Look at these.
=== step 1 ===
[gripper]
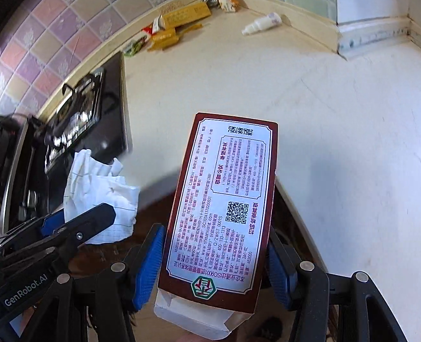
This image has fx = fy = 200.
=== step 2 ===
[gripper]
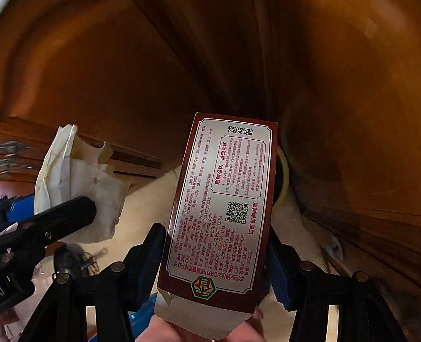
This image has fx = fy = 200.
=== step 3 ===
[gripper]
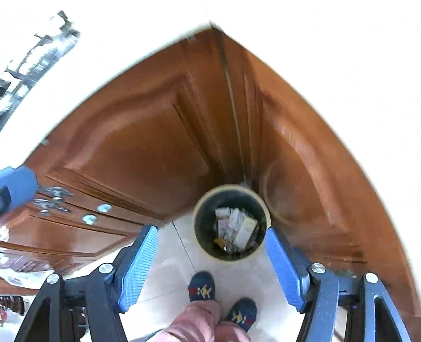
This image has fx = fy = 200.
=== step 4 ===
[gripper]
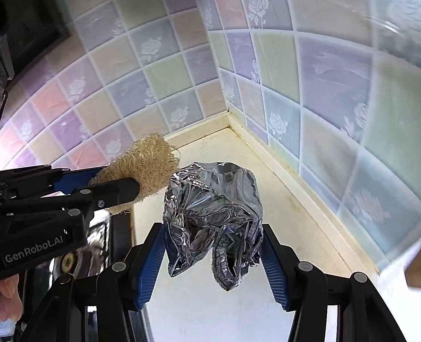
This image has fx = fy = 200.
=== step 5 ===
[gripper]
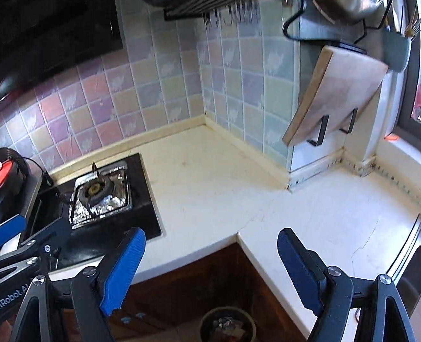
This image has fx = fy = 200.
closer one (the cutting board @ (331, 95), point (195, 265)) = cutting board @ (331, 95)
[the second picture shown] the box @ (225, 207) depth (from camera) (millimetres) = 91
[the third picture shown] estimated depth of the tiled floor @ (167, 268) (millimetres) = 747
